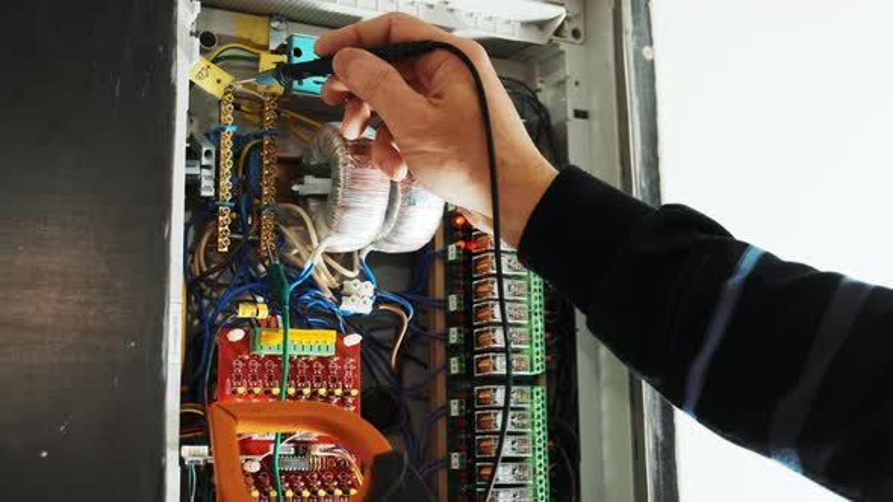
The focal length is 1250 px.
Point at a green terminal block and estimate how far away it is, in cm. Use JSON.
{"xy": [536, 325], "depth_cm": 110.1}
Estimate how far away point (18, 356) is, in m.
0.753
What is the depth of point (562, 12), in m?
1.103
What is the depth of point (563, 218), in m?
0.771
